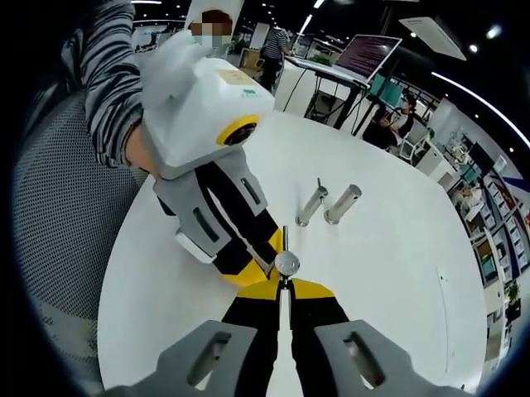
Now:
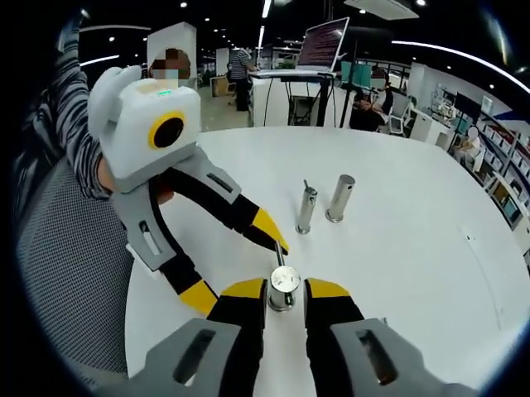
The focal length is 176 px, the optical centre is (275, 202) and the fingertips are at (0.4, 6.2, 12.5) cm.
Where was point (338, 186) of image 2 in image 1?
[345, 193]
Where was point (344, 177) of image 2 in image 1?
[353, 187]
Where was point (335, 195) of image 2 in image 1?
[340, 200]
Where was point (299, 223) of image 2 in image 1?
[300, 215]
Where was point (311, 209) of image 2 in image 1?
[317, 206]
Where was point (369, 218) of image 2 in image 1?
[362, 230]
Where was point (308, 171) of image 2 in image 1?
[322, 170]
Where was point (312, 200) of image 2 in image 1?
[321, 199]
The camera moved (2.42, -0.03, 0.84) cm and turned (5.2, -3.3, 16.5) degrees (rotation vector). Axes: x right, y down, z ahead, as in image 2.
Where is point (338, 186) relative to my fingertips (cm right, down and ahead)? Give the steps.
Same point in image 1: (345, 193)
Lens distortion: too large to triangulate
Depth by eye ≈ 19.8 cm
Right of the camera ≈ 7.4 cm
Down from the camera ≈ -1.9 cm
Offset = (right, down, depth) - fingertips = (7.4, -1.9, 19.8) - (0.4, 6.2, 12.5) = (7.0, -8.1, 7.3) cm
Between the fingers? no
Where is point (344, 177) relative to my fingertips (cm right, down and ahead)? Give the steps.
Same point in image 1: (353, 187)
Lens distortion: too large to triangulate
Depth by eye ≈ 19.2 cm
Right of the camera ≈ 8.0 cm
Down from the camera ≈ -2.9 cm
Offset = (right, down, depth) - fingertips = (8.0, -2.9, 19.2) - (0.4, 6.2, 12.5) = (7.6, -9.1, 6.7) cm
Between the fingers? no
